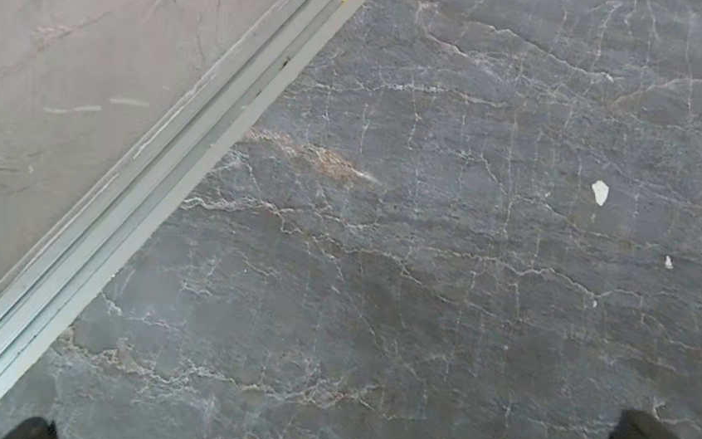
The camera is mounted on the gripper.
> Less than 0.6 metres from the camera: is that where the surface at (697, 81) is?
Yes
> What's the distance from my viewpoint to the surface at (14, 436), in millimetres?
89 millimetres
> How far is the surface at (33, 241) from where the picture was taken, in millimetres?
313 millimetres
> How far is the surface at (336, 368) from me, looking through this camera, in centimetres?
21.8 centimetres
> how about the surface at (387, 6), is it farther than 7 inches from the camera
Yes
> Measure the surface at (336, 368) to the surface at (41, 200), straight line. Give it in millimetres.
197 millimetres
